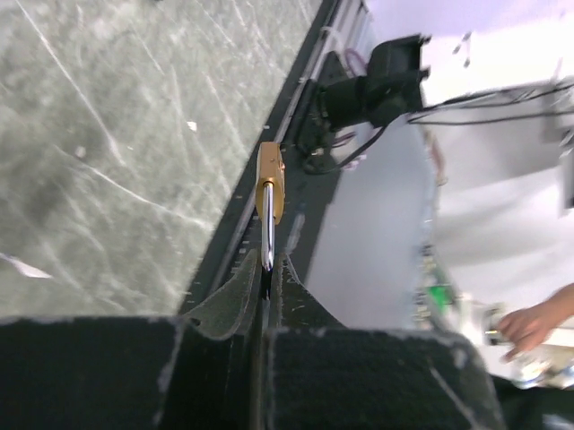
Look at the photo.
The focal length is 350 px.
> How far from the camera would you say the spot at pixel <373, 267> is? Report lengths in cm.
Roughly 60.5 cm
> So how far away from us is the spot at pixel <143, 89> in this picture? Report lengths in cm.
Roughly 29.2 cm
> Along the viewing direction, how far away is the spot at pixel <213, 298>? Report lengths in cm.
Roughly 9.2 cm
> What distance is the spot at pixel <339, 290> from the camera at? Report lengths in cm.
Roughly 50.9 cm
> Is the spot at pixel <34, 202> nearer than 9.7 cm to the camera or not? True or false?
False
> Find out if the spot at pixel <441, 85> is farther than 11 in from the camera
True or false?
True
